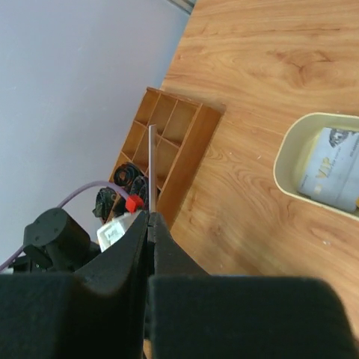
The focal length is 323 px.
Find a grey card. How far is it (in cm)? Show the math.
Position in the image: (340, 165)
Opposite edges: (324, 203), (354, 132)
Size in pixels = √((354 - 324)² + (203 - 132)²) = 77 px
Real size ≈ 8.8 cm
Distance = focal length · real size / size in pixels = 323 · 8.8 / 77 = 36.9 cm
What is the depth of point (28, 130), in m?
0.77
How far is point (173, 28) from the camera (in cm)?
83.0
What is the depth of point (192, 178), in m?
0.61
